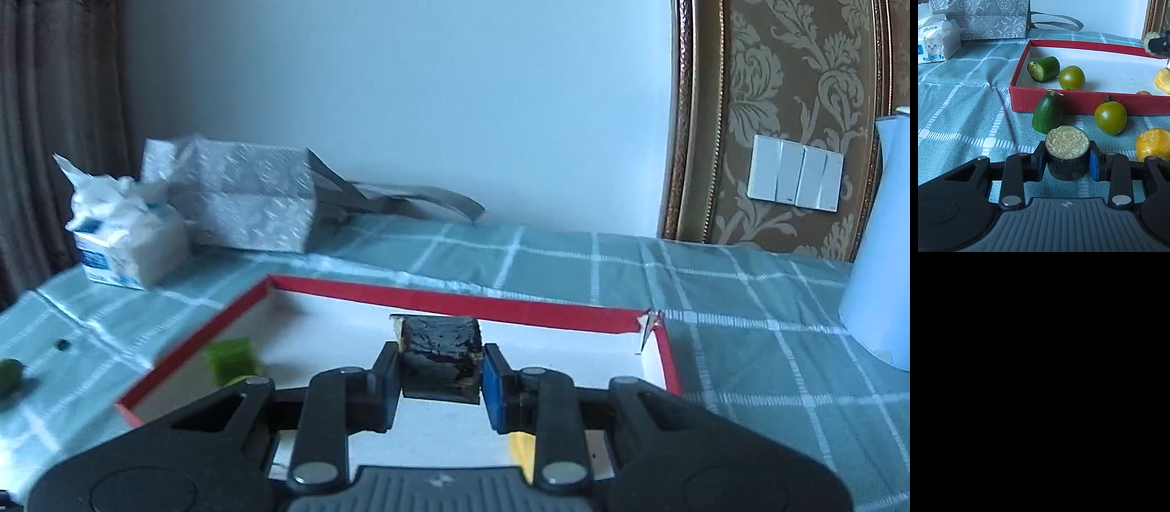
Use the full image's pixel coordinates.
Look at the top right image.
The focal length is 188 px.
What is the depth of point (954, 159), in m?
0.146
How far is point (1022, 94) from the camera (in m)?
0.200
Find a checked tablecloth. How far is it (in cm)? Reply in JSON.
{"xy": [951, 119], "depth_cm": 19.3}
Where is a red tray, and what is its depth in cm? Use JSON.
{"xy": [1156, 104], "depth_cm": 21.6}
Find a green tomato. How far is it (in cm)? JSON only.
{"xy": [1072, 77], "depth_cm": 24.1}
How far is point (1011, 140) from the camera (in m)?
0.178
